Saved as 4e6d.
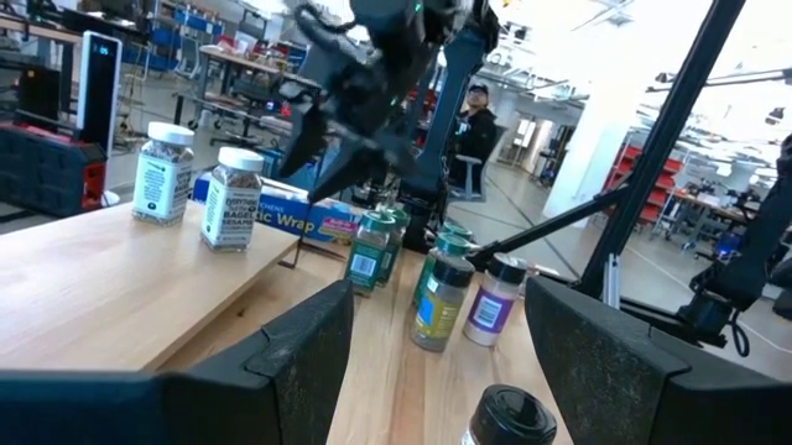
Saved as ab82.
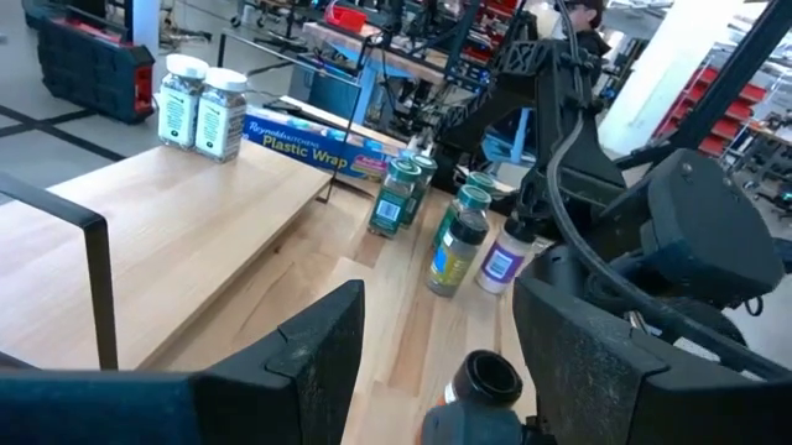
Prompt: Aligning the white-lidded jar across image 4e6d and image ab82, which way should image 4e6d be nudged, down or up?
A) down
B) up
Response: B

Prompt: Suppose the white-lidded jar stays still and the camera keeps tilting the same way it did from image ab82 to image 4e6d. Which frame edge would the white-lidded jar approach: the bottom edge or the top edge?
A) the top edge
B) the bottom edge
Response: B

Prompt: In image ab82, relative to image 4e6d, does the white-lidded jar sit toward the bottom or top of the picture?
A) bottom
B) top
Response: B

